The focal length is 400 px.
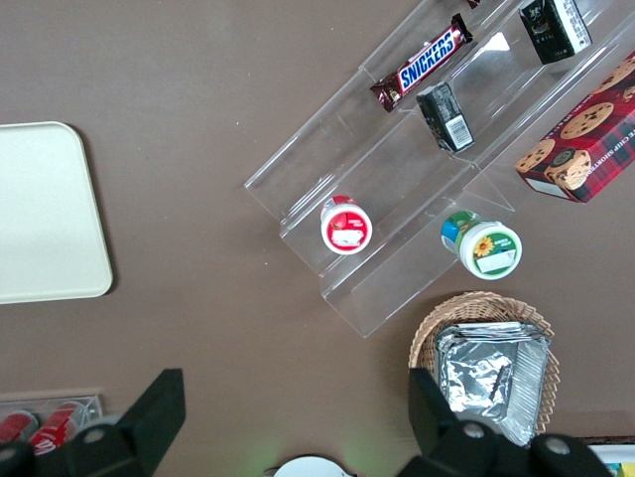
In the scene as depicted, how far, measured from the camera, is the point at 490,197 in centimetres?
56.1

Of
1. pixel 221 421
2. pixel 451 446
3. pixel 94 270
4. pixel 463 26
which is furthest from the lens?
pixel 221 421

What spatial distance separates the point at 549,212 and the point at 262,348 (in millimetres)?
495

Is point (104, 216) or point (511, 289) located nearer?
point (104, 216)

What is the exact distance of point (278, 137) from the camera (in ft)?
1.814

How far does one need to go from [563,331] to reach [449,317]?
210 mm

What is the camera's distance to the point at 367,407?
0.682 meters

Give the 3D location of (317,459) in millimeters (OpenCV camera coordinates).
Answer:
(-10, 399, 705)

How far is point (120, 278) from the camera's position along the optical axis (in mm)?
604

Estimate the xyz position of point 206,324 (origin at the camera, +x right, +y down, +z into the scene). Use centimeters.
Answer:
(-18.6, 14.2, 62.9)

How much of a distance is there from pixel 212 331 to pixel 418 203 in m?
0.379

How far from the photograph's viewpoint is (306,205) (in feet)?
1.867

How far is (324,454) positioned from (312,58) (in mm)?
656

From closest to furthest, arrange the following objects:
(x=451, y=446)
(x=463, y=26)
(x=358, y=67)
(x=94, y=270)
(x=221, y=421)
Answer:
(x=451, y=446), (x=463, y=26), (x=358, y=67), (x=94, y=270), (x=221, y=421)

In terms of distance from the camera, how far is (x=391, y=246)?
1.943ft

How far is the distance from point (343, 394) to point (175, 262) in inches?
13.96

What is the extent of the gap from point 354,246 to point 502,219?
251 millimetres

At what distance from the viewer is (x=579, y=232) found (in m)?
0.608

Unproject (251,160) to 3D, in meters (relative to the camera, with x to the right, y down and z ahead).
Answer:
(-0.103, -0.107, 0.560)

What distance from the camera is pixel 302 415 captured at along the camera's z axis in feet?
2.241

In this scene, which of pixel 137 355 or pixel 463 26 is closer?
pixel 463 26

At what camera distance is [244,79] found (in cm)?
53.0

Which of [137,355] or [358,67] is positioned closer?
[358,67]
